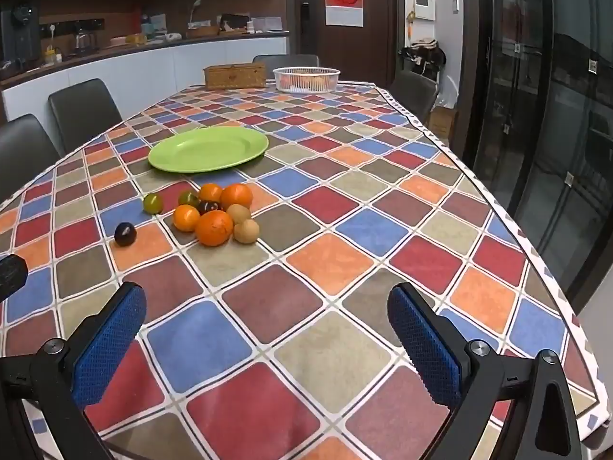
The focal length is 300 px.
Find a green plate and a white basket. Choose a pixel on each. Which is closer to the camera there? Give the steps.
Green plate: at (213, 148), depth ≈ 55.0 cm
White basket: at (290, 79), depth ≈ 99.4 cm
Depths: 55.0 < 99.4
Closer: green plate
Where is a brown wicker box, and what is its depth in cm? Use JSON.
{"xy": [242, 74], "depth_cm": 112.6}
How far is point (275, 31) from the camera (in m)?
2.01
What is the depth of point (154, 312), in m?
0.23
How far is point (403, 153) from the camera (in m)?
0.52
